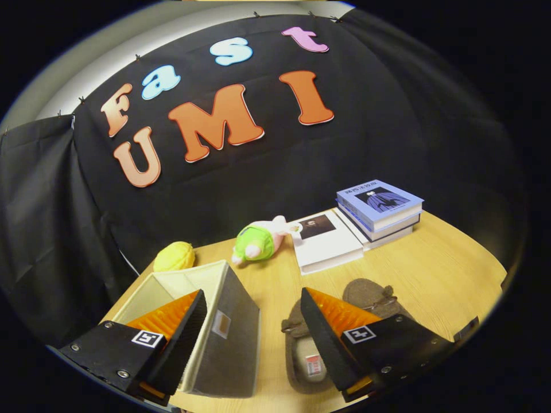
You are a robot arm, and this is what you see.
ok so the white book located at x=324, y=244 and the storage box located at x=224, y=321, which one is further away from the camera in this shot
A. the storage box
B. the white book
B. the white book

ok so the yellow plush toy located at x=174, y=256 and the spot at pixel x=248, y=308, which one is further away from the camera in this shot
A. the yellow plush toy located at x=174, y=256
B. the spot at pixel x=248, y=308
A. the yellow plush toy located at x=174, y=256

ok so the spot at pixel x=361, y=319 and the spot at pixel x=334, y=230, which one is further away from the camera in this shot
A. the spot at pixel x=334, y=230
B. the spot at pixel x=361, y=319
A. the spot at pixel x=334, y=230

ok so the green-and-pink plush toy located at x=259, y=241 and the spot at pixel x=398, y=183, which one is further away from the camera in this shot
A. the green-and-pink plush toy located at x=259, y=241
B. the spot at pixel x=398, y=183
B. the spot at pixel x=398, y=183

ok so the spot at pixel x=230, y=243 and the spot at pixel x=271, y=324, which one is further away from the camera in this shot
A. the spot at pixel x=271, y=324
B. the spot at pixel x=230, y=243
B. the spot at pixel x=230, y=243

